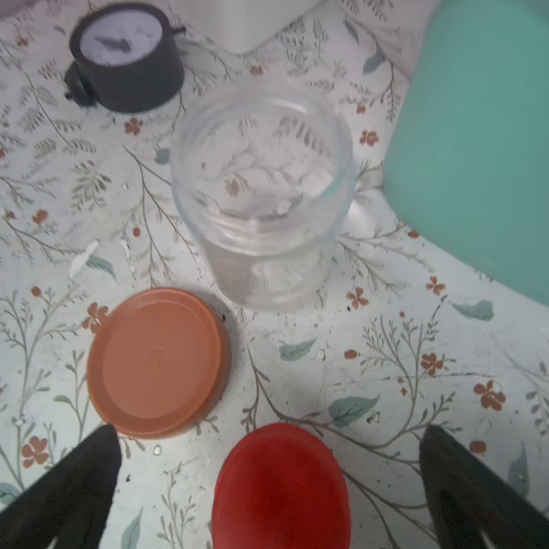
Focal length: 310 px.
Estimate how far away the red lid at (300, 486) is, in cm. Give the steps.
True span ≈ 6.3 cm
Edge pixels: (215, 486), (347, 486)
Span in pixels = 347 - 215 = 132 px
Depth = focal length × true span / span in pixels = 310 × 6.3 / 132 = 14.8 cm
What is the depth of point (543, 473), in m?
0.171
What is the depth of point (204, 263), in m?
0.225
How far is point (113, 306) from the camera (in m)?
0.214
